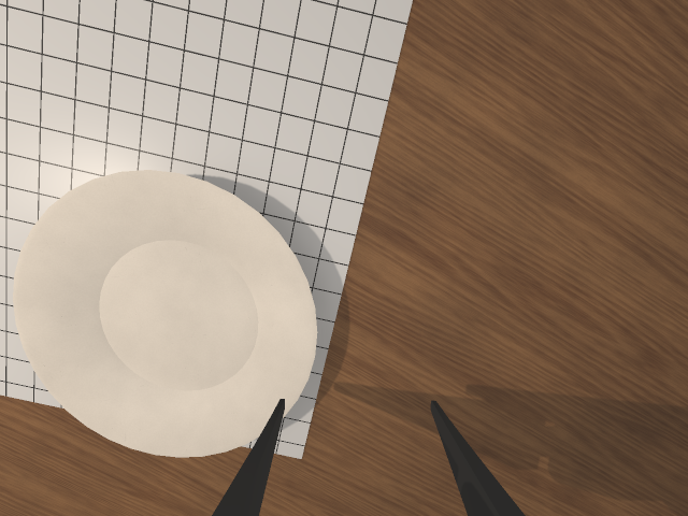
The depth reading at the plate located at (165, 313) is 170 mm.
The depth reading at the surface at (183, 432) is 175 mm.
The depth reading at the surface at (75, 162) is 158 mm.
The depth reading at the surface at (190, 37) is 145 mm.
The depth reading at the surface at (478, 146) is 154 mm.
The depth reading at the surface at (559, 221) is 160 mm.
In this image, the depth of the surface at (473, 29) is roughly 143 mm.
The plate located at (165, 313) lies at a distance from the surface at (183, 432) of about 78 mm.
